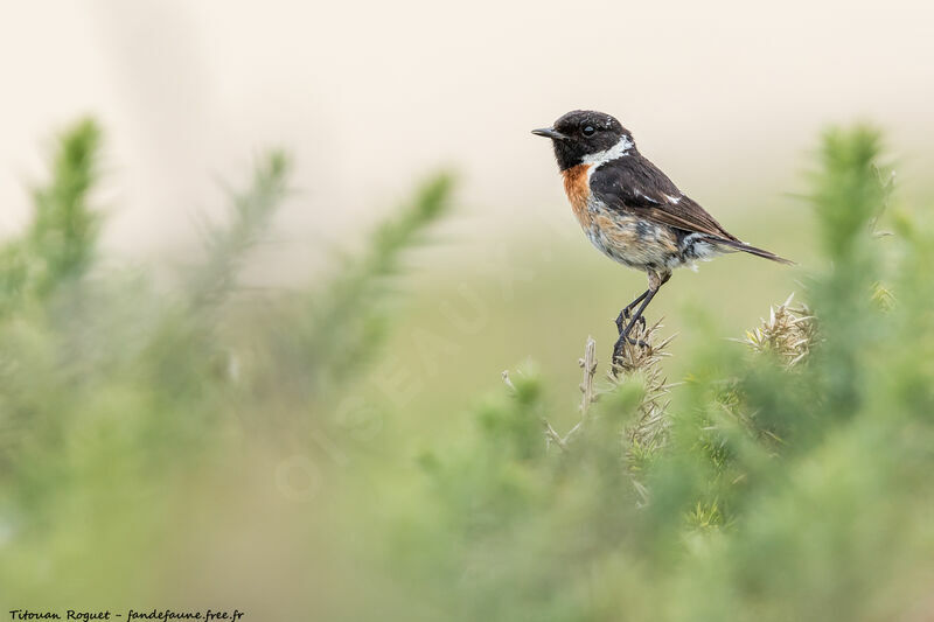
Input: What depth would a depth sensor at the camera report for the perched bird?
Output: 0.557 m
